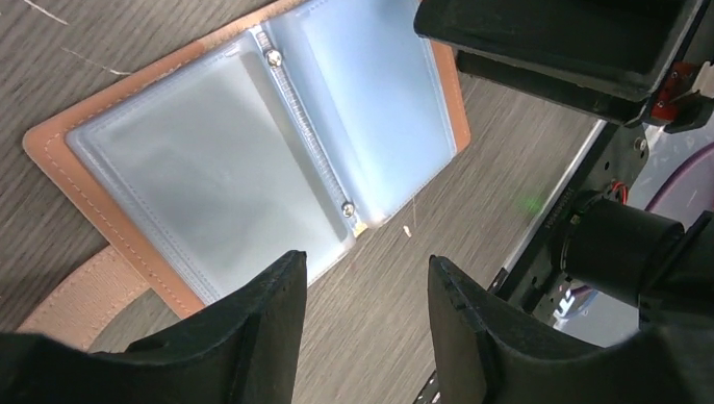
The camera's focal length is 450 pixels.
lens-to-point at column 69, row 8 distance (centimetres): 12.4
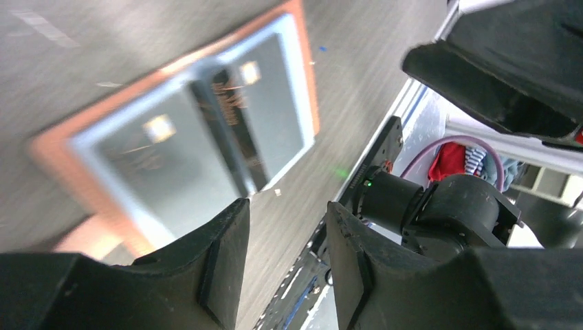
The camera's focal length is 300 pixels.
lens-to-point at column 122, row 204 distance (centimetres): 13.0
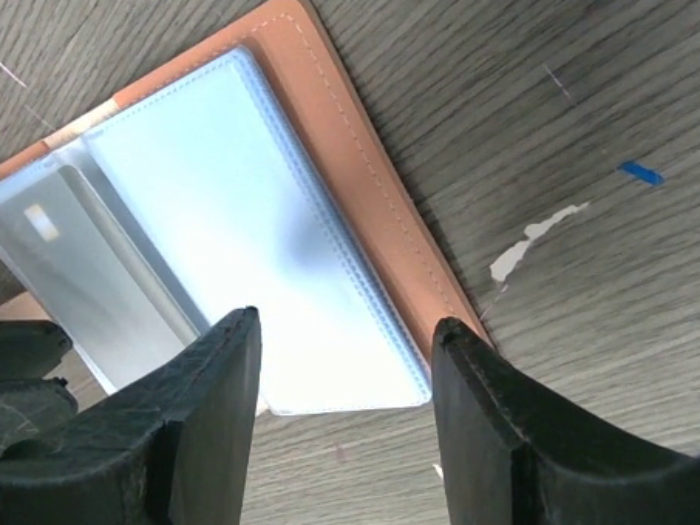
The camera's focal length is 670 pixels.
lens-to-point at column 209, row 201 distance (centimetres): 16.4
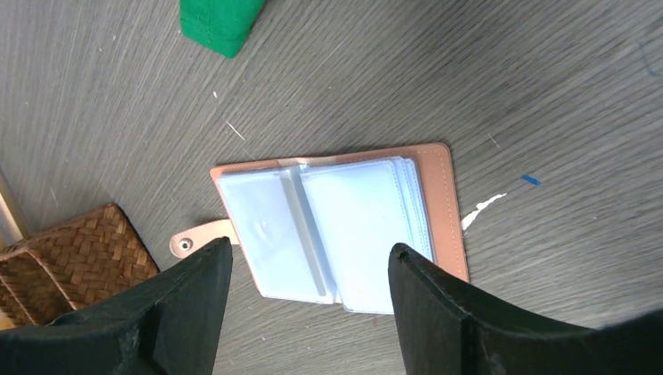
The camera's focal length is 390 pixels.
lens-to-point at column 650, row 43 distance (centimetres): 13.3
